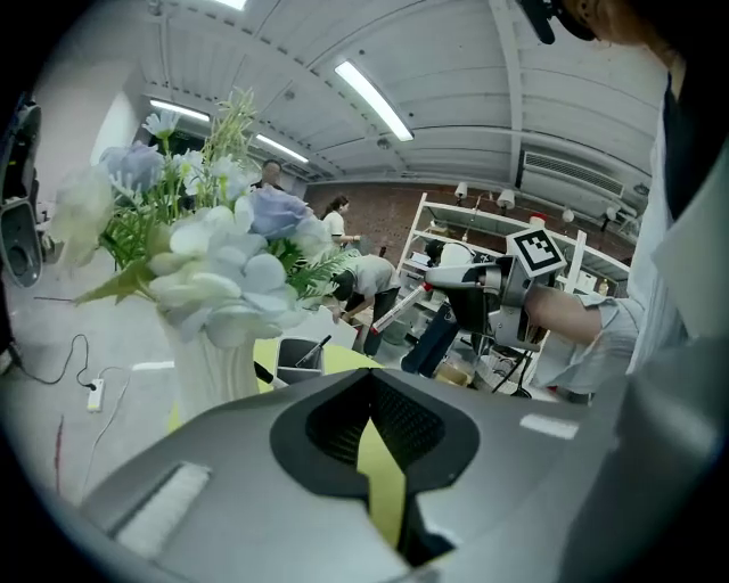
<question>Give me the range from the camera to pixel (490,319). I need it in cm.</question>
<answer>Around 19 centimeters</answer>
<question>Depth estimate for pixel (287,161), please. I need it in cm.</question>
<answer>Around 374 centimeters</answer>
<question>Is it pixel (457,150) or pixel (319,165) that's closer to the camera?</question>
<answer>Pixel (457,150)</answer>
